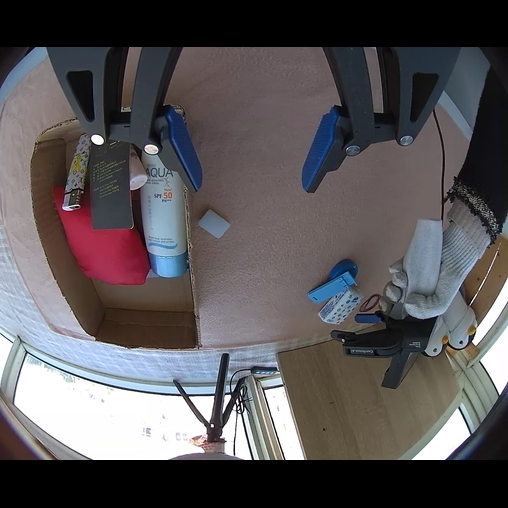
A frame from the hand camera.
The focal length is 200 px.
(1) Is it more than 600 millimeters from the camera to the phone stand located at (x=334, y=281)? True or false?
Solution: False.
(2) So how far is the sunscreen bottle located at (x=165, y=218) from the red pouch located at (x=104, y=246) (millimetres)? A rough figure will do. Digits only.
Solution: 68
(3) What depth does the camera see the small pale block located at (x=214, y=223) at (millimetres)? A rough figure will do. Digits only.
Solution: 207
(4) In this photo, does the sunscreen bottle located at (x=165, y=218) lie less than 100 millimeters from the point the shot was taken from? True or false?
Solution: False.
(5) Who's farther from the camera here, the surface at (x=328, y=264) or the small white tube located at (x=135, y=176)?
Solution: surface at (x=328, y=264)
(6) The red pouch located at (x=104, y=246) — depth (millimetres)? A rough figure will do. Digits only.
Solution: 147
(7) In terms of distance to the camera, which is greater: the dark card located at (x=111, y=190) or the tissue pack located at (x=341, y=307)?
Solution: tissue pack
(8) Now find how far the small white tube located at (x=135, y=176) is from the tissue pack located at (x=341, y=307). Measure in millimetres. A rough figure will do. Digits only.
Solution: 338
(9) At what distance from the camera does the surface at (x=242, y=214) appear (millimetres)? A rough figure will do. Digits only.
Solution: 219
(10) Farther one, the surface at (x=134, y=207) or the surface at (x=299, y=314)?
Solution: surface at (x=299, y=314)
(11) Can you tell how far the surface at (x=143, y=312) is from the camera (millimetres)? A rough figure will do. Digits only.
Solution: 242
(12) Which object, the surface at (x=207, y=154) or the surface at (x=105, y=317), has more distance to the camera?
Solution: surface at (x=105, y=317)
